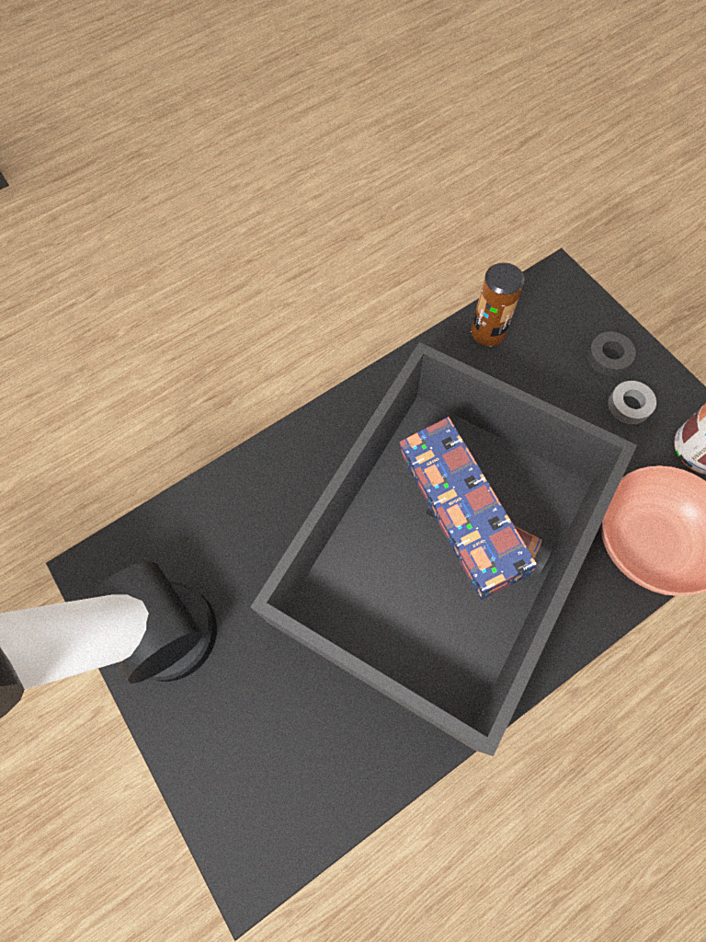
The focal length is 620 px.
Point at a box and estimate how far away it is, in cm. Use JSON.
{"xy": [467, 509], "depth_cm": 72.5}
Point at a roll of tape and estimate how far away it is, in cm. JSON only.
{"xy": [637, 393], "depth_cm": 90.0}
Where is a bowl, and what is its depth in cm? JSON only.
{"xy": [659, 530], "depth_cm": 83.2}
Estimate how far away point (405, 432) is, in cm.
89.7
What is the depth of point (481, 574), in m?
0.698
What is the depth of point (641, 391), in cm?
89.4
